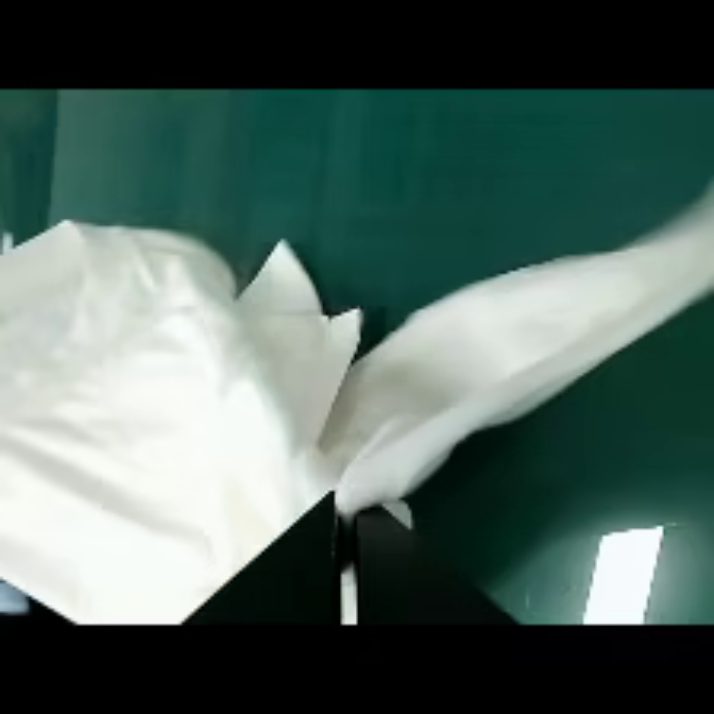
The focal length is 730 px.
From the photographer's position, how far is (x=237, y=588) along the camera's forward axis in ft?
0.38

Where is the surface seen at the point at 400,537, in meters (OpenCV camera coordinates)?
(0.017, 0.026, 0.137)

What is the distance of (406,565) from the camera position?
123 millimetres

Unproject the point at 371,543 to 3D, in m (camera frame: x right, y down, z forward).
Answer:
(0.011, 0.027, 0.134)

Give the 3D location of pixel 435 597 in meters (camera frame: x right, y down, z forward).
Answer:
(0.019, 0.031, 0.112)

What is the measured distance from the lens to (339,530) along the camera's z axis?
0.14 metres

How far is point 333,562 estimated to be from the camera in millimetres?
131

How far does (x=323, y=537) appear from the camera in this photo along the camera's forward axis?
0.14 meters

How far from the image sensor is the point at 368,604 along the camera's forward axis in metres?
0.12

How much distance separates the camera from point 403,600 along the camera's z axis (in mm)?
111

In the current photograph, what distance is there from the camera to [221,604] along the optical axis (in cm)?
11.0

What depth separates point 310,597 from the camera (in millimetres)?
114
